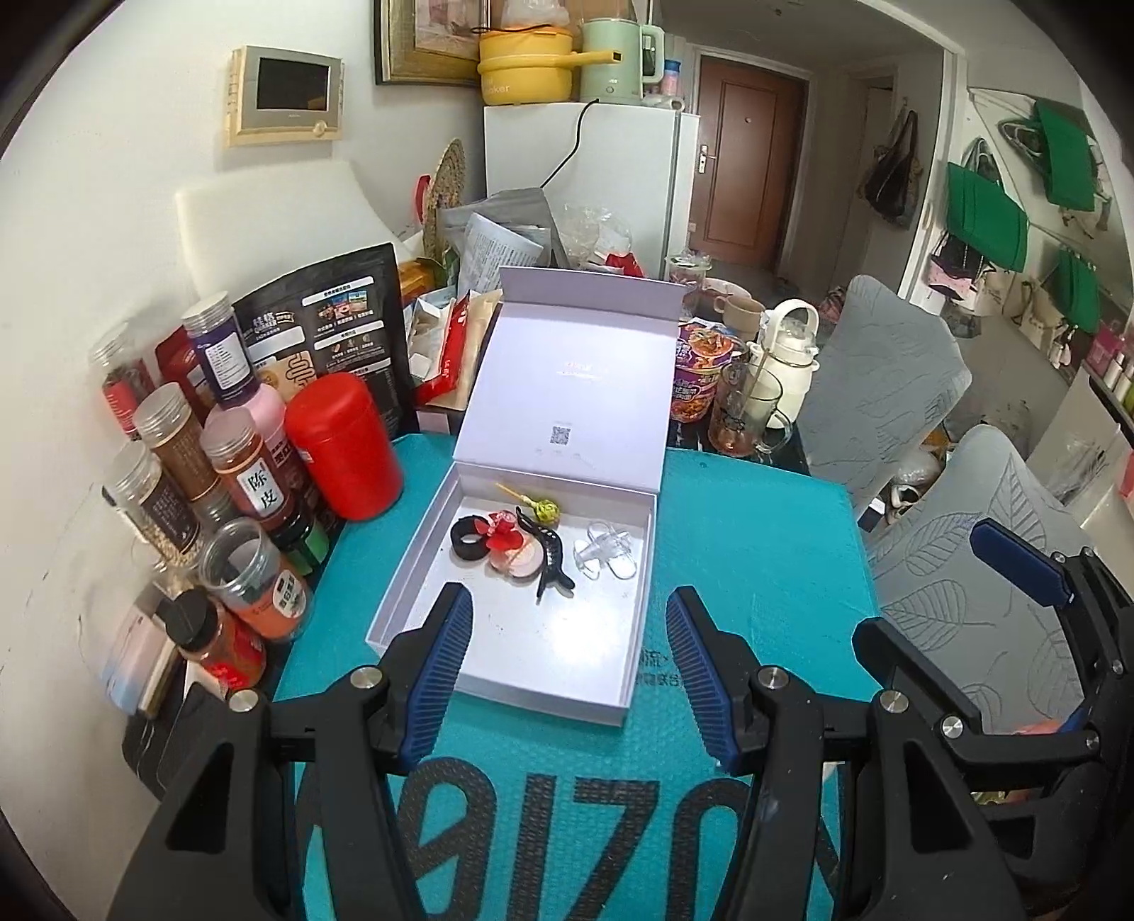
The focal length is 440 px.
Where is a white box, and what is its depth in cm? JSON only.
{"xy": [580, 350], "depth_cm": 48.9}
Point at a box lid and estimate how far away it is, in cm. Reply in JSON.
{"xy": [573, 388], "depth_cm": 47.3}
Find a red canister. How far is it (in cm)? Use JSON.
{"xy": [332, 424], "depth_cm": 38.3}
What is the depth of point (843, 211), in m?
2.070
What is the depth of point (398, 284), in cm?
43.8
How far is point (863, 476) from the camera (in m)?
0.643
